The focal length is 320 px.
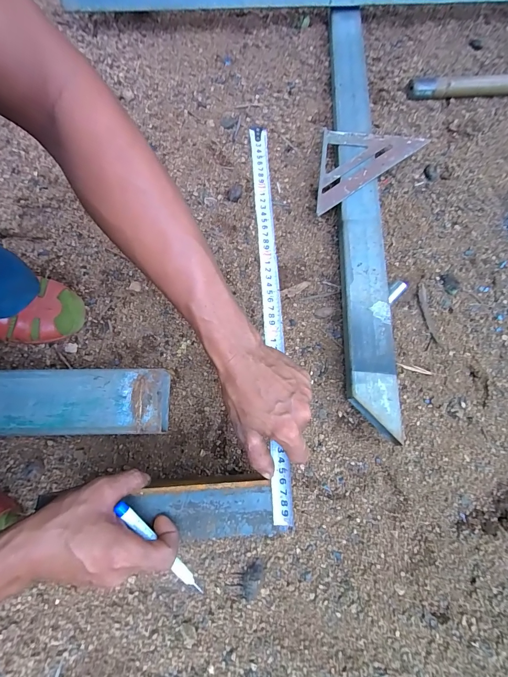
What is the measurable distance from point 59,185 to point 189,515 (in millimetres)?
546

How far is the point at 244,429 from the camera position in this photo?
31.0 centimetres

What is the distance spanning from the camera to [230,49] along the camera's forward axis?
652mm

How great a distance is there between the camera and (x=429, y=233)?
1.799 feet

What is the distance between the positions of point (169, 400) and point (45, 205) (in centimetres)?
38.5

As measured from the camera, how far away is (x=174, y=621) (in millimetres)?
367

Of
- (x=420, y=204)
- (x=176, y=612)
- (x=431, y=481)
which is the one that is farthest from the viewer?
(x=420, y=204)

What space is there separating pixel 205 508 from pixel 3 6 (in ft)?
1.26

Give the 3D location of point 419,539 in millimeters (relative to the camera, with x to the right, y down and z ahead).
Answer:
(213, 260, 410)

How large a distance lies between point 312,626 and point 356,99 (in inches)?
32.42

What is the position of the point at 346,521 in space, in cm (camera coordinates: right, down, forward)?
(11.9, 23.6, 41.0)

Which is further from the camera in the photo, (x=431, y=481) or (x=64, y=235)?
(x=64, y=235)

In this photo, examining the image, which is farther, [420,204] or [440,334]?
[420,204]

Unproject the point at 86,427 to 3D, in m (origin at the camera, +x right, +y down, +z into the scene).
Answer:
(-0.202, 0.107, 0.382)

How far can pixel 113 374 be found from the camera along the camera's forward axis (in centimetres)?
40.0

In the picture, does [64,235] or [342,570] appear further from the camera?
[64,235]

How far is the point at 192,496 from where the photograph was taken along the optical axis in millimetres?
320

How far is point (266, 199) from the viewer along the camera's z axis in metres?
0.42

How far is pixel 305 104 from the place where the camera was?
2.032 ft

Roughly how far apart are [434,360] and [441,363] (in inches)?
0.45

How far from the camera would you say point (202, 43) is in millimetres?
651

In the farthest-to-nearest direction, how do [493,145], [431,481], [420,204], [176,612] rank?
1. [493,145]
2. [420,204]
3. [431,481]
4. [176,612]

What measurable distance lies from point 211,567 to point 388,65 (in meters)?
0.96
